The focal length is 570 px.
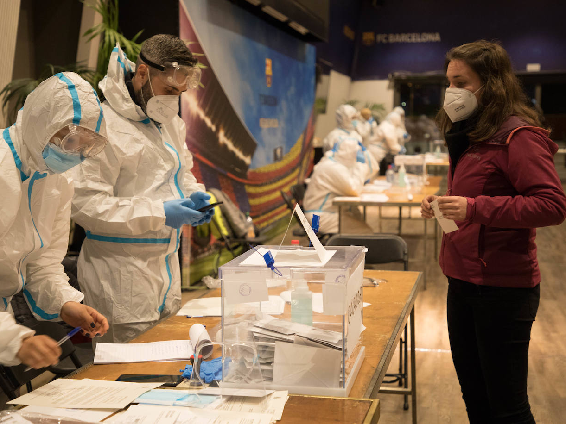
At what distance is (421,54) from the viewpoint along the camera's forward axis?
15.1 metres

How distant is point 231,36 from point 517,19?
1123cm

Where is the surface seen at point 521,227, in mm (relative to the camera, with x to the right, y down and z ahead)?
(724, 47, 1717)

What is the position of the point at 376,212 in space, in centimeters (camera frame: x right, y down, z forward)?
(157, 1, 952)

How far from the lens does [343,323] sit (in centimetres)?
139

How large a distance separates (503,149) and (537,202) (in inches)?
7.8

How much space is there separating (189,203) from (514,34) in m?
14.5

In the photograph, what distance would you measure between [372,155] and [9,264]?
9.75 m

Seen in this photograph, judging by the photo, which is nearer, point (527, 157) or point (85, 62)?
point (527, 157)

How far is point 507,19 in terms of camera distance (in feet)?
47.6

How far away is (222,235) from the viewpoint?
4950mm

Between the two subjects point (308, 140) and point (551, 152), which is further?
point (308, 140)

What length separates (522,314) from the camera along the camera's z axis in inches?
70.1

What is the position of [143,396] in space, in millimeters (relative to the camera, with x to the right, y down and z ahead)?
(-348, 461, 1412)

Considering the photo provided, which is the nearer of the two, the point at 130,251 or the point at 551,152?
the point at 551,152

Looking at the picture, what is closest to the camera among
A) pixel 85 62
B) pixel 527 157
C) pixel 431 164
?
pixel 527 157

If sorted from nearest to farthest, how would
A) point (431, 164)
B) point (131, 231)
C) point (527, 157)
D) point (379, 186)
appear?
point (527, 157) → point (131, 231) → point (379, 186) → point (431, 164)

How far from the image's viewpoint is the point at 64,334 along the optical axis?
2.15 meters

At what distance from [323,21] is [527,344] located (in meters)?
7.57

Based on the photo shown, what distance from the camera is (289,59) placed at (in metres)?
8.16

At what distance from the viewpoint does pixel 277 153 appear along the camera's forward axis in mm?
7738

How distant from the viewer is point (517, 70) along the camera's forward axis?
47.6 feet

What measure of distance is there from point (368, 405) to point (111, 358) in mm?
811
